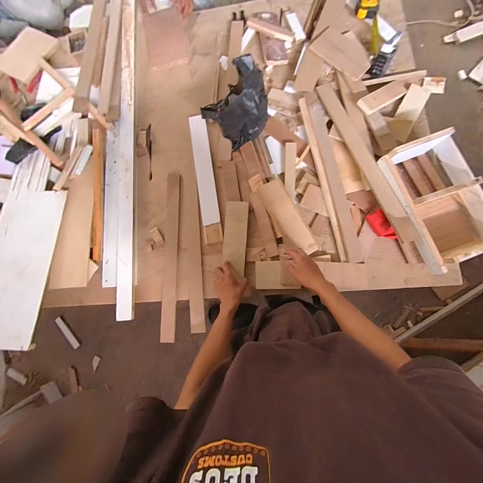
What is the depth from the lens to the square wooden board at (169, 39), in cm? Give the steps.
Opposite edges: (160, 11), (171, 66)
Physical size across the view: about 24.0 cm
Apparent size = sqrt((171 - 160)^2 + (66 - 11)^2) = 56 px
Focal length: about 210 px
Distance from the camera = focal length * physical size / apparent size = 210 * 24.0 / 56 = 90.0 cm
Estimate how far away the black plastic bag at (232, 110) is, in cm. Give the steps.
Opposite edges: (202, 118), (258, 66)
Physical size across the view: about 25.0 cm
Apparent size = sqrt((258 - 202)^2 + (118 - 66)^2) = 76 px
Distance from the camera = focal length * physical size / apparent size = 210 * 25.0 / 76 = 69.1 cm
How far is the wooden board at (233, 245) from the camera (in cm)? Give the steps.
Opposite edges: (243, 202), (238, 278)
Physical size across the view: about 26.4 cm
Apparent size = sqrt((243 - 238)^2 + (278 - 202)^2) = 76 px
Distance from the camera = focal length * physical size / apparent size = 210 * 26.4 / 76 = 72.9 cm
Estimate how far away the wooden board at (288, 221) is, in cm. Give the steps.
Opposite edges: (266, 183), (309, 254)
Physical size across the view: about 28.1 cm
Apparent size = sqrt((309 - 266)^2 + (254 - 183)^2) = 83 px
Distance from the camera = focal length * physical size / apparent size = 210 * 28.1 / 83 = 71.1 cm
